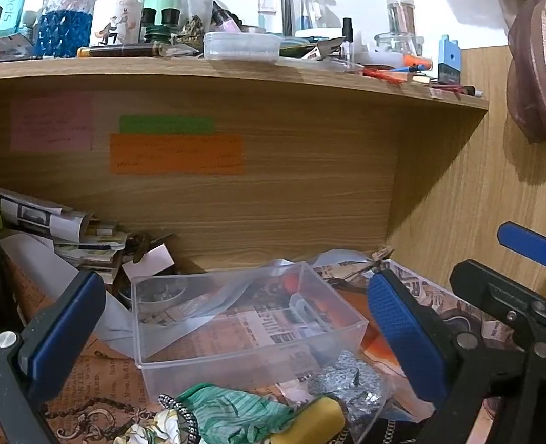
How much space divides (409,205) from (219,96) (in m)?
0.392

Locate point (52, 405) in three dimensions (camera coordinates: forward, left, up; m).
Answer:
(0.229, 0.219, -0.206)

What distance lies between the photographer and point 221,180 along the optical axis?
1.598 feet

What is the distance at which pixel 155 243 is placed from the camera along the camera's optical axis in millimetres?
436

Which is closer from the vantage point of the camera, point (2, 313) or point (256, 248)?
point (2, 313)

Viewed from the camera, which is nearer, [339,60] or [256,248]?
[339,60]

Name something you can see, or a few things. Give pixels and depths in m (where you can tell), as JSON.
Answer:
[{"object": "clear plastic box", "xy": [247, 329]}, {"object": "yellow sponge", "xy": [308, 421], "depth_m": 0.225}, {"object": "green striped cloth", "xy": [231, 411], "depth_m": 0.238}]

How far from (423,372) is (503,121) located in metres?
0.430

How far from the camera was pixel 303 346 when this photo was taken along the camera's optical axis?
319mm

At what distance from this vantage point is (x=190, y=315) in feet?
1.407

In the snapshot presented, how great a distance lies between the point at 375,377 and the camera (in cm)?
27.4

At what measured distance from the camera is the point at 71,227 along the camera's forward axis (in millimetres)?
315

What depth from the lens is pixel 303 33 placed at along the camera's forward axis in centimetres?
34.5

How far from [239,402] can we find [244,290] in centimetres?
21.9

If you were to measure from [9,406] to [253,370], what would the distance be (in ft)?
0.952

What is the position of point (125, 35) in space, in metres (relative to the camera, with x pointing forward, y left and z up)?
(0.226, 0.131, 0.168)

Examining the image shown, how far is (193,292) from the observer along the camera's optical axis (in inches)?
17.10
